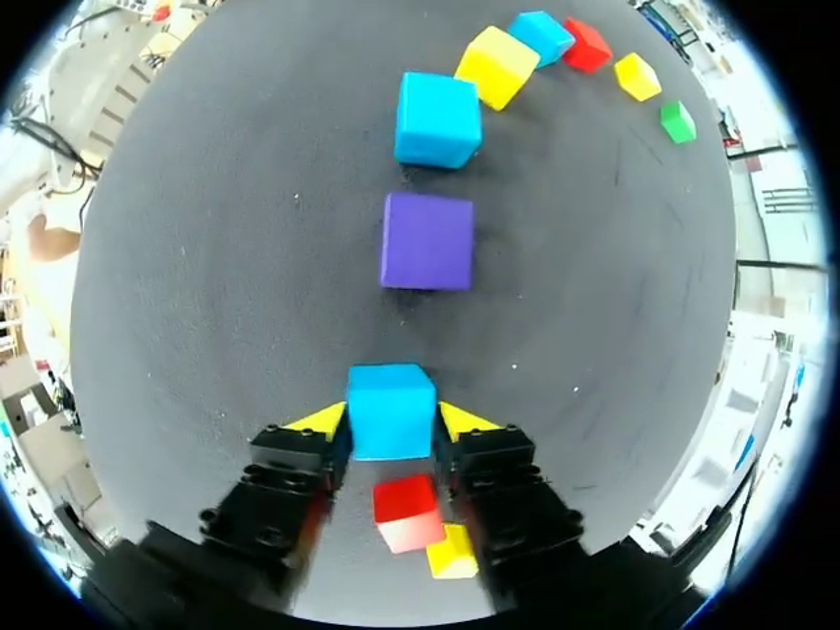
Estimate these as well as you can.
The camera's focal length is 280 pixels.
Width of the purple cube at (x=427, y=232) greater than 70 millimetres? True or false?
False.
